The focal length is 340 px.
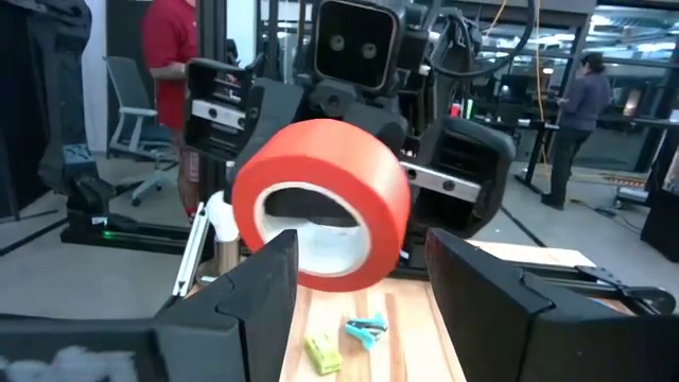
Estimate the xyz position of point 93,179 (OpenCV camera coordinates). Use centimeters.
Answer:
(-42.7, -1.9, 59.8)

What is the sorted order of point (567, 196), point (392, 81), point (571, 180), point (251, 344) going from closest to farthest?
point (251, 344), point (392, 81), point (567, 196), point (571, 180)

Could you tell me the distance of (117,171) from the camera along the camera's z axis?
139.93 inches

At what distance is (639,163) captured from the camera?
434.3 cm

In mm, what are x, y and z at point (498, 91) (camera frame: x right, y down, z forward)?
(1910, -1178, 4086)

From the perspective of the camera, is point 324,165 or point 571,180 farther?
point 571,180

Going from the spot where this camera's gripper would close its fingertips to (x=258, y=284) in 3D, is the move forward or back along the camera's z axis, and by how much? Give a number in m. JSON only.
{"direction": "back", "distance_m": 0.040}

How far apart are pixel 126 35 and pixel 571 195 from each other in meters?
5.066

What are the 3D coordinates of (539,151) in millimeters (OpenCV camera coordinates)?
(2474, -484, 4202)

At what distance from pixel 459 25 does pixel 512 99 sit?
166.55 inches

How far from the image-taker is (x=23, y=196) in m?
2.691

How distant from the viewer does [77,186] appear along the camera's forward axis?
22.88 inches

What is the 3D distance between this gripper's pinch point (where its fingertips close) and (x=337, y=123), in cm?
4.4

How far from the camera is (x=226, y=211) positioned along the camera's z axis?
0.512 m

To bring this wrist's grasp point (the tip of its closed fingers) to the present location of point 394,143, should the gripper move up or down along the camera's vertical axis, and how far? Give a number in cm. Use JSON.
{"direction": "up", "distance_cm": 4.2}

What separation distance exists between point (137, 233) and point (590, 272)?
849mm

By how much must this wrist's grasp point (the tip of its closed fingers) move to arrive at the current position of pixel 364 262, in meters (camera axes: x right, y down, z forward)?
(-0.001, 0.007, 0.011)

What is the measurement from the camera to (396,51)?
186mm

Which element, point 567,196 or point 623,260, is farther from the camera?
point 567,196

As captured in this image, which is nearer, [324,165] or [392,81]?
[324,165]

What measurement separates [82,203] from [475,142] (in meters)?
0.671

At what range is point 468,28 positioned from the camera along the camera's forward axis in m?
0.461

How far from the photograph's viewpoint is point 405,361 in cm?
43.2

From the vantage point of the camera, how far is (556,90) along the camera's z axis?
409.1 centimetres

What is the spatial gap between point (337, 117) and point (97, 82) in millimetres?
4176

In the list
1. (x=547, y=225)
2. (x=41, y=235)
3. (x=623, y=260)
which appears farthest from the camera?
(x=547, y=225)

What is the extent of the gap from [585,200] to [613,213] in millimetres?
326
